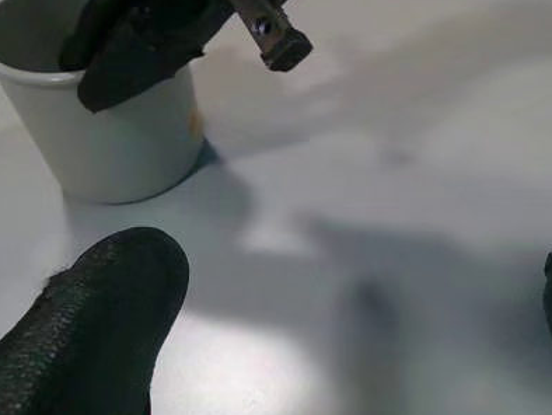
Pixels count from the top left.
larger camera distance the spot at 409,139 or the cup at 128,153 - the spot at 409,139
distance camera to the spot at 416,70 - 0.330m
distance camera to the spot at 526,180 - 0.270m
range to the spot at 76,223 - 0.275m
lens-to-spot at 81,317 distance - 0.067m
